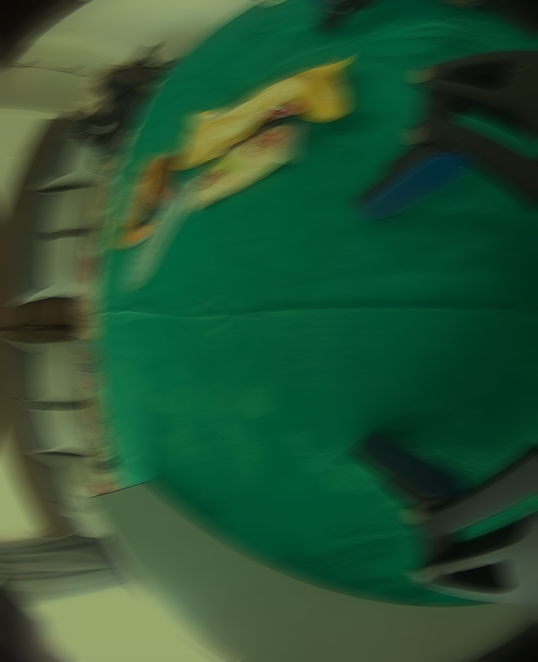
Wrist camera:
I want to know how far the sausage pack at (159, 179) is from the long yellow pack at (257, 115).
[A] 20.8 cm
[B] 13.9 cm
B
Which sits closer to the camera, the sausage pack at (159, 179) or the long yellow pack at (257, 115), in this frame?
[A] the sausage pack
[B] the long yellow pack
B
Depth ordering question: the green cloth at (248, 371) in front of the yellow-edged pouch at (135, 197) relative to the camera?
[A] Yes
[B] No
A
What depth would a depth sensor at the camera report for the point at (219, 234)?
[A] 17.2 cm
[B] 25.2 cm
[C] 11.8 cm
A
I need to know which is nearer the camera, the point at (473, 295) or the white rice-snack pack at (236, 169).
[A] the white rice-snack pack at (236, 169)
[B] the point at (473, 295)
B
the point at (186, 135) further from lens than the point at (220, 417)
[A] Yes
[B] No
A
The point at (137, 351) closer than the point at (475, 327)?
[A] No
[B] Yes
A
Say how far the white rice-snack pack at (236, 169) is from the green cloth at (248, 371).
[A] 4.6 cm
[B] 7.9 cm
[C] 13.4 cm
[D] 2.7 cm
C
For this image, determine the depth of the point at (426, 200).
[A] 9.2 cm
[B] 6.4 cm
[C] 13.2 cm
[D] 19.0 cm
A
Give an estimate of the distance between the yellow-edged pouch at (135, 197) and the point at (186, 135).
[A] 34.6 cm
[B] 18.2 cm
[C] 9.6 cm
C
